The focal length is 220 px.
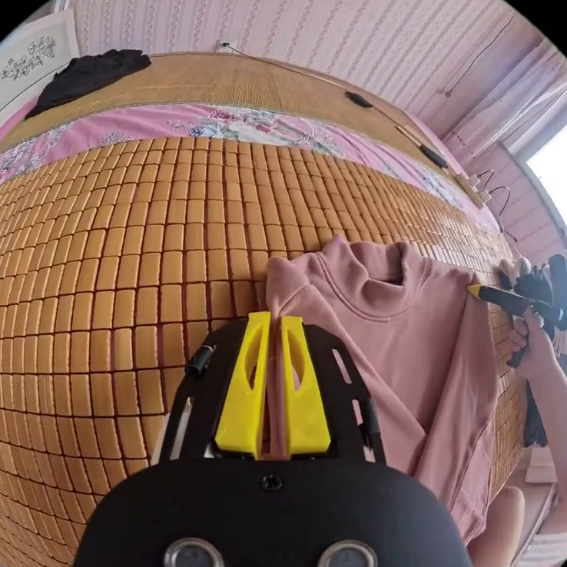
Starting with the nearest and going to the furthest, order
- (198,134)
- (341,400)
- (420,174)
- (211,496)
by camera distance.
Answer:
(211,496) → (341,400) → (198,134) → (420,174)

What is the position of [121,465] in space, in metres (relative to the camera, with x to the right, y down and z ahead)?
(-0.156, 0.165, 0.120)

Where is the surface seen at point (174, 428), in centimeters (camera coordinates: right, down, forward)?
(-3.7, 4.7, 5.7)

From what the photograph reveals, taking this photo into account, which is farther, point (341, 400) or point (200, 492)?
point (341, 400)

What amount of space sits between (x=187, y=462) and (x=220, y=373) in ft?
0.126

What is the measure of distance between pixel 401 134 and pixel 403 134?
4.4 centimetres

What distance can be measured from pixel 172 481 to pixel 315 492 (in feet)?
0.123

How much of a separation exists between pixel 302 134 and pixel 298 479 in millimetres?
609

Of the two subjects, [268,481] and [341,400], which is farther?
[341,400]

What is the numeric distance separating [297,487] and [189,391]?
0.051 metres

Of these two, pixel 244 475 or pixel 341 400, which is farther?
pixel 341 400

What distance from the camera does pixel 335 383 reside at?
0.077 m

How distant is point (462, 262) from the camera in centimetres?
47.0

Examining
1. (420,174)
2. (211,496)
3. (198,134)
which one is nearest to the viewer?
(211,496)

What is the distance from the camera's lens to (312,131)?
1.644 feet

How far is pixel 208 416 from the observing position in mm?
61

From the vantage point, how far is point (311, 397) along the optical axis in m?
0.071

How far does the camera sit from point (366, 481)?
39 mm

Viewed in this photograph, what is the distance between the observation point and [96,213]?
0.220 m

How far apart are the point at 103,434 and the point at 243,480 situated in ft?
0.672

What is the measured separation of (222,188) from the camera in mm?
298

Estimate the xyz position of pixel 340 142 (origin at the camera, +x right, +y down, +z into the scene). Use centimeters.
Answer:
(15.5, -39.1, 52.4)

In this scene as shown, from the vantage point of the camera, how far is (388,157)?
598 millimetres
